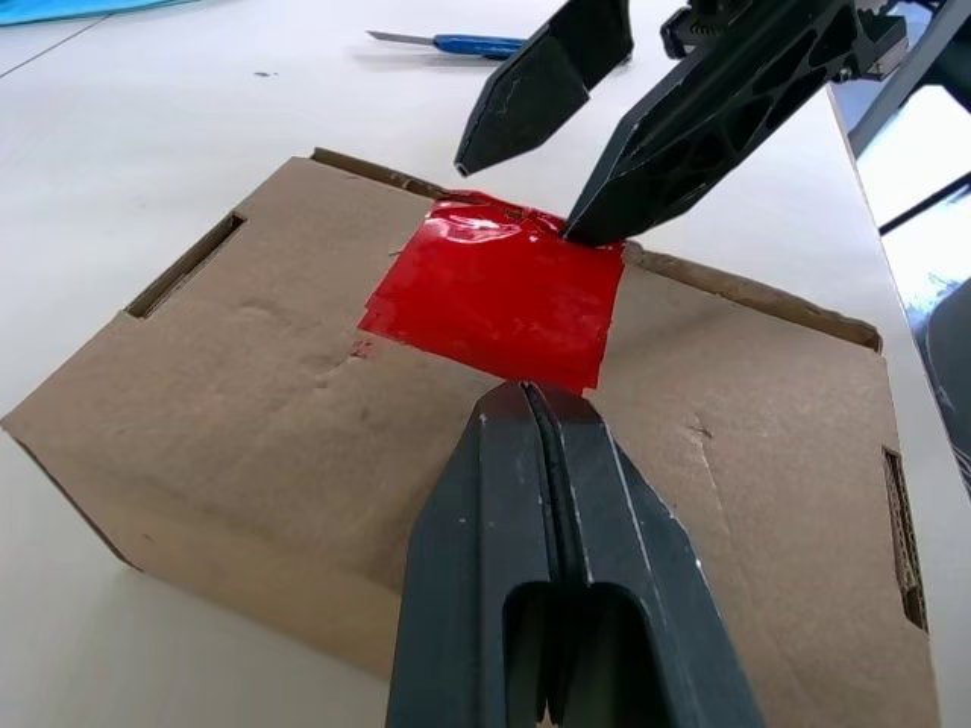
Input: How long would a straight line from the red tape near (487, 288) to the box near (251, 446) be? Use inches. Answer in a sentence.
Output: The distance from the red tape near (487, 288) to the box near (251, 446) is 2.3 in.
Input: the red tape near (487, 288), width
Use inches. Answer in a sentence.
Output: A gripper closing on the red tape near (487, 288) needs an opening of about 1.8 in.
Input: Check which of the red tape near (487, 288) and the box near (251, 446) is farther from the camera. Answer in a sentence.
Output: Of the red tape near (487, 288) and the box near (251, 446), the camera is farther from the red tape.
